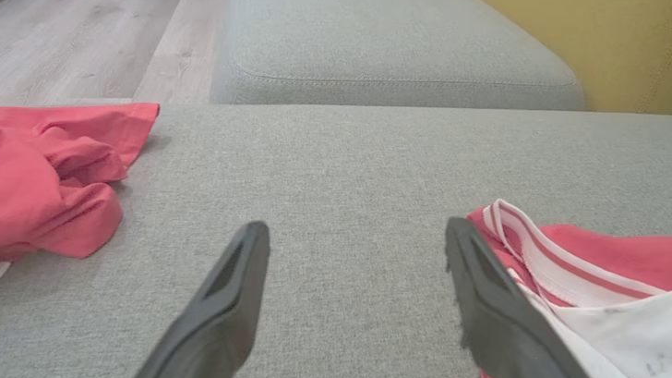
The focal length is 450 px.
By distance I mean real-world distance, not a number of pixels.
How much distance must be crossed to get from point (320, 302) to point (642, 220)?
23.8 cm

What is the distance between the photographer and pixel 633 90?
660 millimetres

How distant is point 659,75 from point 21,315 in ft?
2.560

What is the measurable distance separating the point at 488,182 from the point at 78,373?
0.281 metres

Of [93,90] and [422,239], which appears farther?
[93,90]

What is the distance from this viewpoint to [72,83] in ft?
4.236

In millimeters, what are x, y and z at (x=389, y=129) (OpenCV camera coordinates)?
(49, -53, 407)

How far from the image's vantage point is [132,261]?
0.849 ft

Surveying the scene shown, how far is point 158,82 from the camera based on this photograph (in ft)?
4.386

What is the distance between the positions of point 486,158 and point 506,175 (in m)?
0.025

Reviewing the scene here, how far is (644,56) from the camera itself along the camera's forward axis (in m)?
0.636

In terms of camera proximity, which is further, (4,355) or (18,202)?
(18,202)

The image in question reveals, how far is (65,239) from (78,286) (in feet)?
0.098

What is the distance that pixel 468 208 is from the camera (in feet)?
1.006

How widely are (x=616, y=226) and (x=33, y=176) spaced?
360 mm

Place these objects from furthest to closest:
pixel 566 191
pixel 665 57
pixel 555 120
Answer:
pixel 665 57, pixel 555 120, pixel 566 191

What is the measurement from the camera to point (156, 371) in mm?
68

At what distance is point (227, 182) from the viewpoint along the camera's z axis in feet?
1.057

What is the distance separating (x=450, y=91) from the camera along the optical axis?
62.9 cm

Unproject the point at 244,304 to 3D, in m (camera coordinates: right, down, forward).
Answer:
(-0.017, 0.021, 0.084)

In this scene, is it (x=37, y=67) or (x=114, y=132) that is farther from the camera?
(x=37, y=67)

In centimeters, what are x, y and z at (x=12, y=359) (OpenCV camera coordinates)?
(-14.9, 7.8, 20.8)

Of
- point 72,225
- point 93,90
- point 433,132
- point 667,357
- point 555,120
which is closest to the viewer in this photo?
point 667,357
